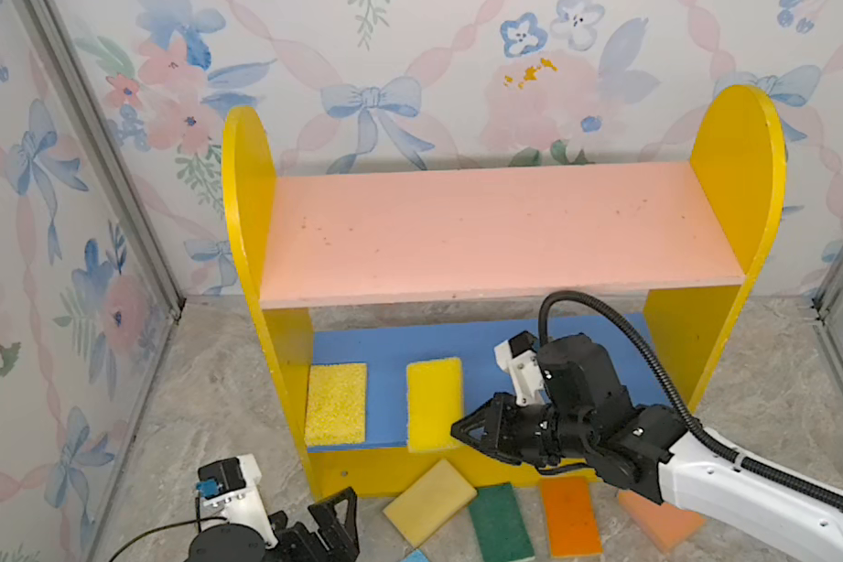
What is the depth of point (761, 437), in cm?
105.3
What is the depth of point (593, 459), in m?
0.647
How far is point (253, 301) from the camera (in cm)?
66.4
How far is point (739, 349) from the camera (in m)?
1.171
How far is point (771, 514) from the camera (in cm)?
52.5
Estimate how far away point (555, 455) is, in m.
0.711
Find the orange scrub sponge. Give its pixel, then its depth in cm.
(571, 509), 96.2 cm
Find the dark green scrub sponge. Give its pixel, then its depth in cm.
(495, 515), 94.6 cm
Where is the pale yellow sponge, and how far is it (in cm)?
(440, 493), 96.1 cm
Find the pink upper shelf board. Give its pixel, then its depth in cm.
(662, 242), 88.6 cm
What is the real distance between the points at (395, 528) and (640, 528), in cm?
33.9
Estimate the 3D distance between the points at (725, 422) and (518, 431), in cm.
49.8
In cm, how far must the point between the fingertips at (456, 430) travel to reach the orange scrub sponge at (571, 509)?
25.1
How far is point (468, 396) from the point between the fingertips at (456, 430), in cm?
4.6
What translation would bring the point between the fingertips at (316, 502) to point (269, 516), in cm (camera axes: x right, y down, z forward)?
-4.8, 1.3, -0.8
